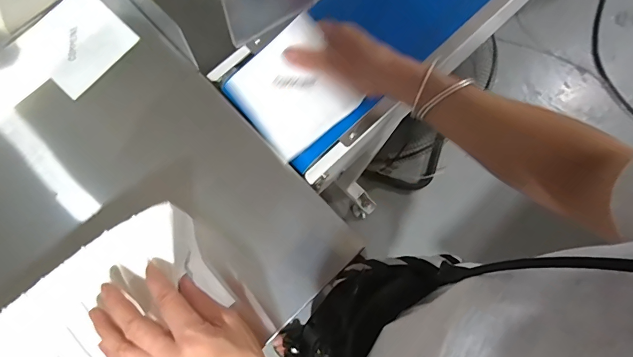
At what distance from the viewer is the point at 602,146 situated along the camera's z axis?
36.7 centimetres

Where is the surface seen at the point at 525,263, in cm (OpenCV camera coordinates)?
(11.8, 4.8, 23.4)

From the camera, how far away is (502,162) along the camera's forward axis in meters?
0.406

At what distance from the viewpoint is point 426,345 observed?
0.891 ft

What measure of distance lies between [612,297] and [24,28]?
2.139 ft

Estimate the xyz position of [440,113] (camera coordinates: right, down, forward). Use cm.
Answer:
(12.7, -6.7, 42.1)

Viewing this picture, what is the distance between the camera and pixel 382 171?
1.348 metres

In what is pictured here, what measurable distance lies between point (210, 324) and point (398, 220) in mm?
1183

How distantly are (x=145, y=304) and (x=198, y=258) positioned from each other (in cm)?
10.2

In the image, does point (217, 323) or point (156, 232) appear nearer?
point (217, 323)

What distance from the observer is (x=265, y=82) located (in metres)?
0.467

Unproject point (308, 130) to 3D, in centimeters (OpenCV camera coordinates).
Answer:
(-1.1, -5.8, 48.4)

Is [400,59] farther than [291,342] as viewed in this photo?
No

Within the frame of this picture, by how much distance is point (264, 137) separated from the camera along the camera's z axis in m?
0.489

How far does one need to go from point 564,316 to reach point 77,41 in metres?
0.578

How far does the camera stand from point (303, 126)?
48.2 centimetres

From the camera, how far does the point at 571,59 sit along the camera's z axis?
4.959 feet

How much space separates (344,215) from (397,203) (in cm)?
19.5

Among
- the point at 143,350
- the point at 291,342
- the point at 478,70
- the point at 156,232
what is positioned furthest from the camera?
the point at 478,70

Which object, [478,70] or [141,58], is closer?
[141,58]

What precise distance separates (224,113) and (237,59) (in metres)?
0.073

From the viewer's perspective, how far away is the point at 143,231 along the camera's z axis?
35.1 cm

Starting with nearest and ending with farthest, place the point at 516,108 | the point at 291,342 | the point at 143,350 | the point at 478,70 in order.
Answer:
the point at 143,350, the point at 516,108, the point at 291,342, the point at 478,70
